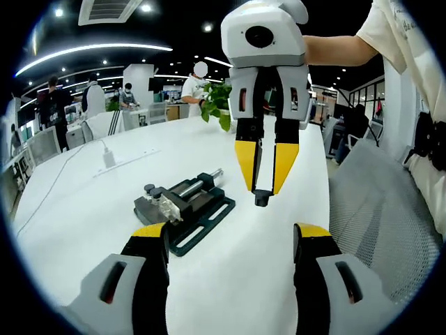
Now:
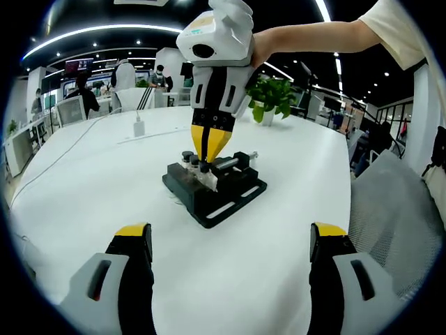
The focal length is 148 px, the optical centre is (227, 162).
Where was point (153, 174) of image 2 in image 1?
[127, 208]
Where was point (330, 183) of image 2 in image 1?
[305, 184]
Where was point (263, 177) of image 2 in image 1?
[230, 194]
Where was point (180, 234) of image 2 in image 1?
hidden
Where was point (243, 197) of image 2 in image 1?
[211, 220]
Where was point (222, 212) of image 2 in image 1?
[192, 238]
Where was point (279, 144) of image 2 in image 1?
hidden
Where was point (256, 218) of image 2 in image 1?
[227, 239]
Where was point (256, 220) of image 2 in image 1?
[226, 241]
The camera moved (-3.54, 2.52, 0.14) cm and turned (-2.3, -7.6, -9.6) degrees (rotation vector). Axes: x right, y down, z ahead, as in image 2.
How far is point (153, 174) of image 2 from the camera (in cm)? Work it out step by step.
In image 1: (127, 208)
Lens distortion: too large to triangulate
Depth ~ 26.3 cm
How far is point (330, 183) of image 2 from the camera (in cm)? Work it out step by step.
In image 1: (305, 184)
Lens distortion: too large to triangulate
Depth ~ 32.0 cm
